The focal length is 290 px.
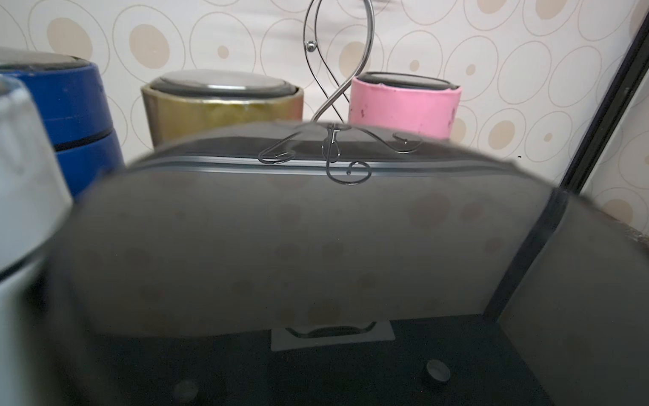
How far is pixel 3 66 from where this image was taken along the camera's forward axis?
0.104m

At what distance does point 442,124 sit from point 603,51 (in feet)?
2.158

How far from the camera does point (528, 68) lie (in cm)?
55.6

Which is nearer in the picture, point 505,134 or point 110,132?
point 110,132

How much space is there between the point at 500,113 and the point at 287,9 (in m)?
0.450

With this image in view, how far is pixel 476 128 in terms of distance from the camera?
0.596 metres

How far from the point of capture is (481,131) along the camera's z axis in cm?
60.2

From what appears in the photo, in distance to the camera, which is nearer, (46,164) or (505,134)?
(46,164)

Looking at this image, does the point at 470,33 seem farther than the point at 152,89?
Yes

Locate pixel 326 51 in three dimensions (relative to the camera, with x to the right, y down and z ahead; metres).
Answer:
(0.002, -0.241, 0.494)

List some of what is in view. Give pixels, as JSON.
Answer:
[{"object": "black thermos", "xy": [311, 244]}]

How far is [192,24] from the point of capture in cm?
44.6

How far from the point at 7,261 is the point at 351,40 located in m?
0.525

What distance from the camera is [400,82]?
151mm

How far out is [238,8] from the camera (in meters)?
0.447

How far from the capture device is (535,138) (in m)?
0.625

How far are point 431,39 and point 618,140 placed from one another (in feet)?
1.490

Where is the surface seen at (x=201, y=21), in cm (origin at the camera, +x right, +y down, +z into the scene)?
(-19.2, -26.3, 44.6)
